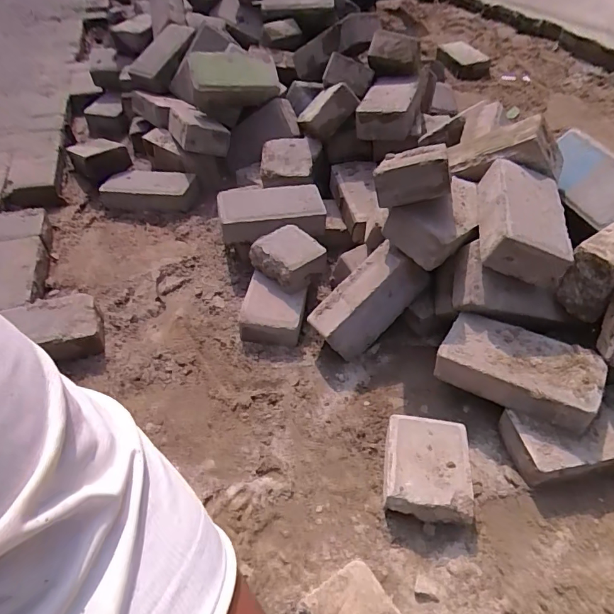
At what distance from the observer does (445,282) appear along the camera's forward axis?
0.736 m

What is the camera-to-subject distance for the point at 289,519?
0.590 meters

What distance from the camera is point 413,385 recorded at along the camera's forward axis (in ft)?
2.447

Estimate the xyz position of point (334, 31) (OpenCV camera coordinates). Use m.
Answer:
(0.059, -0.595, 0.965)

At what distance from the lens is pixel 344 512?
1.951 feet

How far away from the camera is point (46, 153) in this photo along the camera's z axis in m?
1.090

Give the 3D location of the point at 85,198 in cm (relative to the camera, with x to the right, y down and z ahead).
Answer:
(-54.3, -26.6, 109.6)

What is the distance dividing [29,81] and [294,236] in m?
1.117

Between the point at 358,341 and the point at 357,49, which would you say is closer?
the point at 358,341

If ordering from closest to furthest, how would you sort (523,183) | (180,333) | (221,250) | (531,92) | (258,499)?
(258,499)
(523,183)
(180,333)
(221,250)
(531,92)

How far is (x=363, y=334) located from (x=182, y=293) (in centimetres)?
36.9

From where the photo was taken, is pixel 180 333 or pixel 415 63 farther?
pixel 415 63

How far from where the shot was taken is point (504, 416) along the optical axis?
64.6 cm

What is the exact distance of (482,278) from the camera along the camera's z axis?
66.5cm

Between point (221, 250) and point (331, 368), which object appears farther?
point (221, 250)

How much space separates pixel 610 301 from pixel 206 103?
0.923m

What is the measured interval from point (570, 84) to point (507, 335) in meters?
1.132

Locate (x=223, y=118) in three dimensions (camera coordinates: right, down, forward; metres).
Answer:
(-0.206, -0.466, 1.106)

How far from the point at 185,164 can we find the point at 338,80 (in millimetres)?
408

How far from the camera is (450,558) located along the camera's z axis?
0.555 m

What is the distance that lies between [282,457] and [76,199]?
81.5 cm

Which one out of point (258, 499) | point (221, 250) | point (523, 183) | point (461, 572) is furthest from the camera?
point (221, 250)

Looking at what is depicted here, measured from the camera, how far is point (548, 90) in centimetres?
137.9
